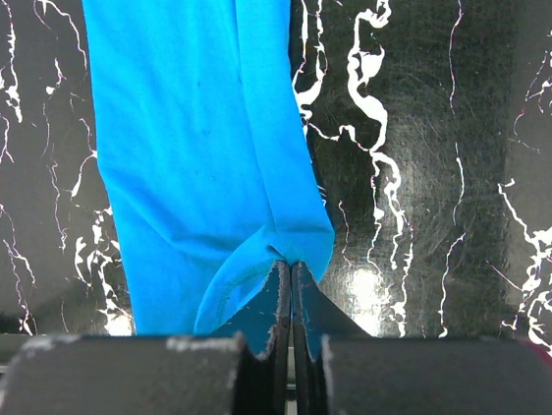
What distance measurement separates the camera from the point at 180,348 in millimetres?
34

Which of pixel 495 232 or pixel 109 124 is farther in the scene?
pixel 109 124

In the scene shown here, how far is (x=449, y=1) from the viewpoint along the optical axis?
0.23 metres

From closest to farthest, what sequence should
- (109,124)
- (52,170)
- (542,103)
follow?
1. (542,103)
2. (109,124)
3. (52,170)

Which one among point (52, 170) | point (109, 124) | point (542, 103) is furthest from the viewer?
point (52, 170)

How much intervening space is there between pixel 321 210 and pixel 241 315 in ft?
0.57

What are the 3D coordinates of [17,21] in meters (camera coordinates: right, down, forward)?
(-0.187, -0.135, 0.291)

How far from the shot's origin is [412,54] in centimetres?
24.3

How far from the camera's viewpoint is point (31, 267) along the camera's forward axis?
1.044 ft

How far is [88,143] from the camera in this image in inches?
11.54

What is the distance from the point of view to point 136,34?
0.27m

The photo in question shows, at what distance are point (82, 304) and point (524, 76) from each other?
35.8cm

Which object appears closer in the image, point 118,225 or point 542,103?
point 542,103

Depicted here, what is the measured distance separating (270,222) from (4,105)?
22.3 cm

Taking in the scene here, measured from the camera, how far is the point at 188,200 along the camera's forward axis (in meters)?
0.28

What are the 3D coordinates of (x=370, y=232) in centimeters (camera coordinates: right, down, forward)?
(6.6, 1.7, 26.3)

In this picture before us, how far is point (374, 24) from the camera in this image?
24.4 cm

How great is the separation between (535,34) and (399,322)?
0.20 metres

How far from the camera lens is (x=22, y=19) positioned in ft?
0.95

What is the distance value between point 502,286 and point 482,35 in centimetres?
16.3

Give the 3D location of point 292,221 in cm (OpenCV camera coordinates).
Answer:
(1.1, 1.0, 25.9)

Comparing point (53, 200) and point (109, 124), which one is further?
point (53, 200)

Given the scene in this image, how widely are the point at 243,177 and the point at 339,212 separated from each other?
0.232ft
